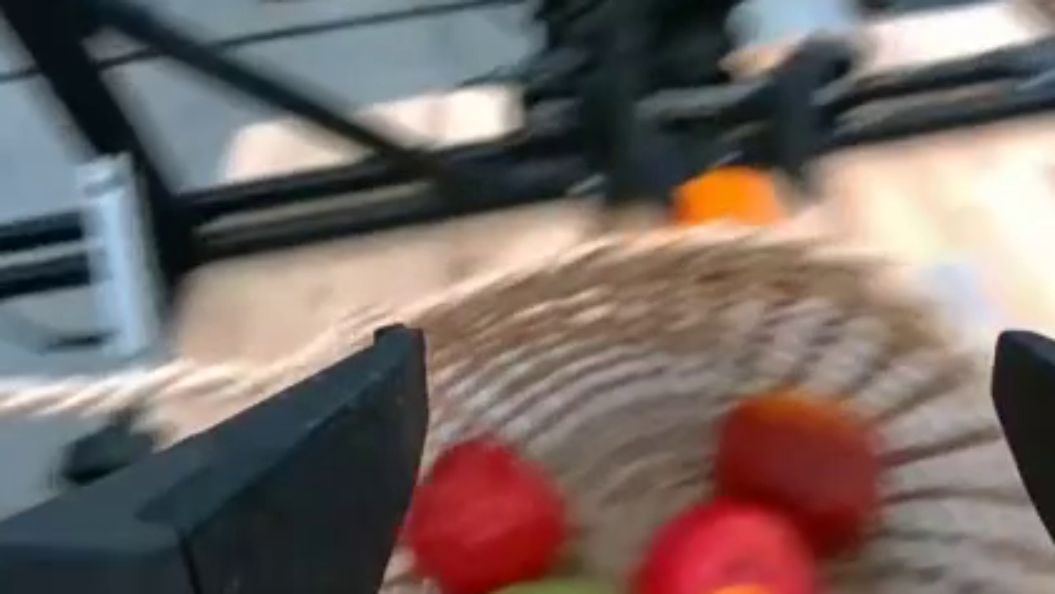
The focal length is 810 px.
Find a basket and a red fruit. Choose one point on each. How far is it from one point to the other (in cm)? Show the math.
Basket: at (600, 349), depth ≈ 38.3 cm
Red fruit: at (484, 527), depth ≈ 36.1 cm
Difference in the image plane ≈ 9.1 cm
Depth difference = 38.3 - 36.1 = 2.2 cm
Total distance = sqrt(difference in the image plane^2 + depth difference^2) = sqrt(9.1^2 + 2.2^2) = 9.4 cm
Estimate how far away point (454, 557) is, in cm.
35.8
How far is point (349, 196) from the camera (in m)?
0.64
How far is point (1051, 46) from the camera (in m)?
0.72
